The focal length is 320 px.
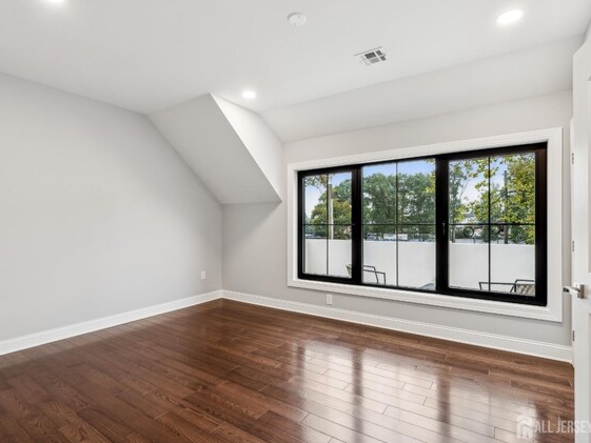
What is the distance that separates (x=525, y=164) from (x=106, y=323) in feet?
16.1

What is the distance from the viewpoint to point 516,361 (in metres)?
2.92

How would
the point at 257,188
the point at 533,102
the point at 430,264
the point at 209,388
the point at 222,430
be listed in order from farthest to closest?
the point at 257,188
the point at 430,264
the point at 533,102
the point at 209,388
the point at 222,430

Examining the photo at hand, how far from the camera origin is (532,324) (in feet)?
10.00

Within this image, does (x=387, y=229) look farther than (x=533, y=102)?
Yes

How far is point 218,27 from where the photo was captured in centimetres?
240

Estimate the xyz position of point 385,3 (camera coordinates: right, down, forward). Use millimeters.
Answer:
(588, -1438, 2143)

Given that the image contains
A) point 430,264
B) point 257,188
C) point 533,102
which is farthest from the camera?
point 257,188

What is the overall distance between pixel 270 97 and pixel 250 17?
4.81 feet

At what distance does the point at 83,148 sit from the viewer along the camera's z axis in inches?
145

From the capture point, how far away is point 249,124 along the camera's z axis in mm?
4165

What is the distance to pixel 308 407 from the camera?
2.19 m

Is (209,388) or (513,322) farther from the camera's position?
(513,322)

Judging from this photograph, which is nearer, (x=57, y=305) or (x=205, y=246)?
(x=57, y=305)

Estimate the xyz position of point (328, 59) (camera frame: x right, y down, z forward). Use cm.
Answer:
(29, -143, 286)

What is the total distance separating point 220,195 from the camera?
520 cm

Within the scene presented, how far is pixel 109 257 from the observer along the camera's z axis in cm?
391

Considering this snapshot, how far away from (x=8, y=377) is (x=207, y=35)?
10.5ft

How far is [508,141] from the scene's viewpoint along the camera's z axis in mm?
3147

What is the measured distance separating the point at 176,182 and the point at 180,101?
4.14 ft

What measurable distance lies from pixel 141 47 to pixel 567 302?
4270 millimetres

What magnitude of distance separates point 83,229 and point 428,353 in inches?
154

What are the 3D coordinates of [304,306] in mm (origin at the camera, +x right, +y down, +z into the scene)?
(127, 1183, 4477)
